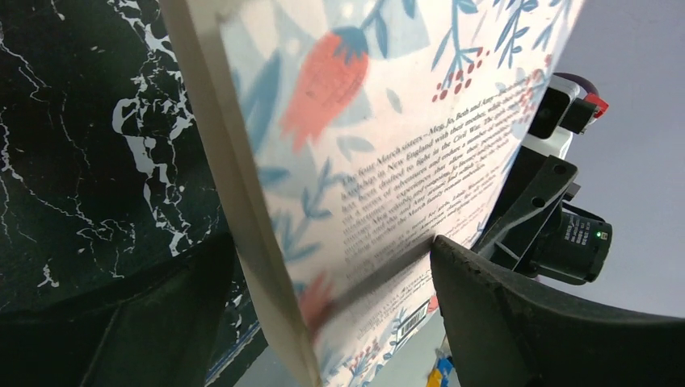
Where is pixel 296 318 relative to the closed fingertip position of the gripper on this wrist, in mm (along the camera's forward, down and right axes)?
(-39, 21, -10)

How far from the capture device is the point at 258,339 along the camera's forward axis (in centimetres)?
41.6

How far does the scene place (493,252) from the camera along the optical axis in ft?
0.780

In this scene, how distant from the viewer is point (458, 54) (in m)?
0.093

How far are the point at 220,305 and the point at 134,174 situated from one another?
12.8 cm

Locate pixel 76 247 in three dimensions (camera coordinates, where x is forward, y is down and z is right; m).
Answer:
(0.196, 0.029, -0.148)

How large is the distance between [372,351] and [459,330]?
0.066m

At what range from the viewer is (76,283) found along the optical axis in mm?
202

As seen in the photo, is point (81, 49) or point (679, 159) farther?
point (679, 159)

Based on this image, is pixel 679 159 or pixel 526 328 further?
pixel 679 159

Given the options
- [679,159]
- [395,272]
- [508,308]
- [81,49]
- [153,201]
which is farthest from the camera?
[679,159]

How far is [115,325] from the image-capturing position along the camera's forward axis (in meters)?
0.069

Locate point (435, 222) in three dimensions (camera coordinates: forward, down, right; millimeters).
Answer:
(139, 10, 40)

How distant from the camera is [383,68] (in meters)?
0.078

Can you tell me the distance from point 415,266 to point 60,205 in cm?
18.4

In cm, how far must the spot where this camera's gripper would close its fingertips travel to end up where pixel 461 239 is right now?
6.7

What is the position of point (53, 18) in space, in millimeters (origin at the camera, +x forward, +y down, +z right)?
(156, -81, -128)

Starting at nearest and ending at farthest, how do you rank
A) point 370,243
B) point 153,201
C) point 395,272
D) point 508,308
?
point 508,308
point 370,243
point 395,272
point 153,201

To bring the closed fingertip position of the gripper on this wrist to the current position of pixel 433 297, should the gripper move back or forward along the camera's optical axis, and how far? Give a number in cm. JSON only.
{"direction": "forward", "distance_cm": 4.3}

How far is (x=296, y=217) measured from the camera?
0.085 metres

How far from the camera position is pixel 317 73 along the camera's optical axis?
0.068m

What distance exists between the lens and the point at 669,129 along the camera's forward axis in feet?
1.684

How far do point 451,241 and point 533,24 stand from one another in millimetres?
77

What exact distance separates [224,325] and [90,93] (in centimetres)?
25.1

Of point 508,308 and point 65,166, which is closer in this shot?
point 508,308

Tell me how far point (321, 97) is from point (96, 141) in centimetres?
17.3

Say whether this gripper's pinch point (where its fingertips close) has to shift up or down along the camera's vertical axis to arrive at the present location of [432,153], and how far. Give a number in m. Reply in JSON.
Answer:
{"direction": "up", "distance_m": 0.031}
